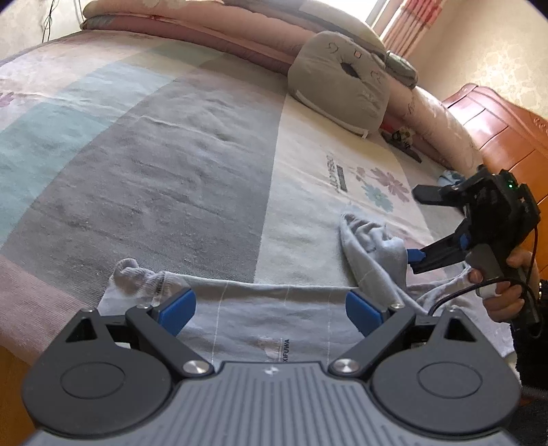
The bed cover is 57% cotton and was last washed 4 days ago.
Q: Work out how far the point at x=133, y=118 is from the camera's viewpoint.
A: 30.1 centimeters
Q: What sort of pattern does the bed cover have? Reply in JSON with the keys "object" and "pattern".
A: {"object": "bed cover", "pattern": "broad blocks of colour"}
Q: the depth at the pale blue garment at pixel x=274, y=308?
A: 20.9 centimeters
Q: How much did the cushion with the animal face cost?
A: The photo doesn't show what the cushion cost, so I can't tell.
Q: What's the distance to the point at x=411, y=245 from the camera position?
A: 38.0 centimeters
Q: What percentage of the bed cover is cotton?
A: The bed cover is 57% cotton.
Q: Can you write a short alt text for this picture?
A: A crumpled greyish-blue garment lies on a bed with a colour-blocked cover, with a hand-held black gripper at the right.
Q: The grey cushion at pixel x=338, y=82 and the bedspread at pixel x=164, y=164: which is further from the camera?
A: the grey cushion
